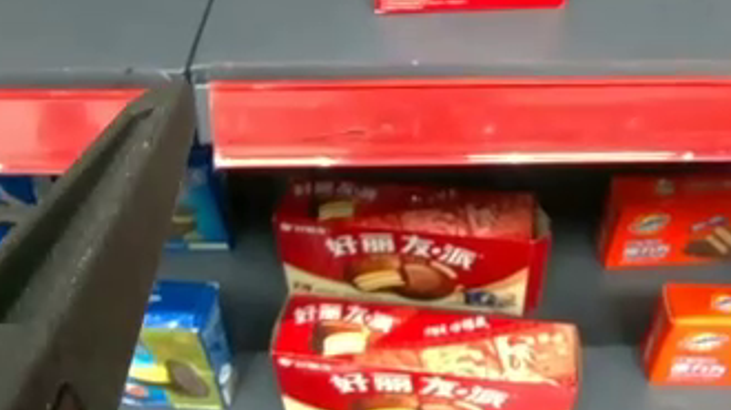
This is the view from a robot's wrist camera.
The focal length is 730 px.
Prompt: Say the depth of pixel x=663, y=258. Roughly is fine. Tell me briefly.
Response: Depth: 27 inches.

Prompt: From this vantage point, how far off is pixel x=213, y=260? Roughly is fine. Tell me briefly.
Response: 29 inches or so.

Prompt: At what distance from the camera does pixel x=565, y=45 appear? Roughly is fine. Tell me briefly.
Response: Somewhere near 13 inches.

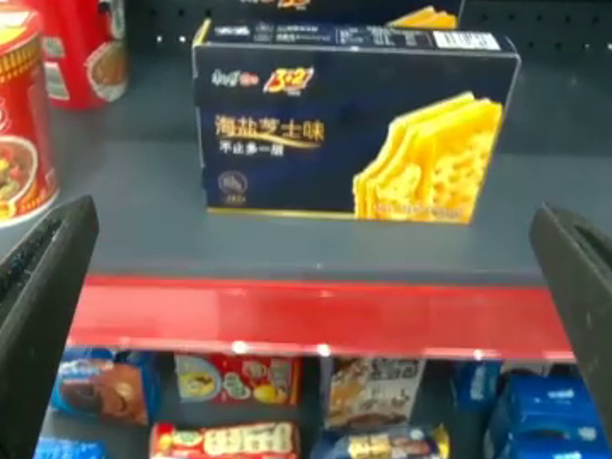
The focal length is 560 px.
Prompt: Say the depth of pixel x=471, y=277. Roughly is fine. Tell me briefly.
Response: Depth: 11 inches.

Prompt: From this vantage point, how far off is pixel x=331, y=185? Roughly is fine. Tell me briefly.
Response: 11 inches or so.

Prompt: At what distance from the camera does pixel x=258, y=140 appear? Roughly is fine. Tell me briefly.
Response: Somewhere near 11 inches.

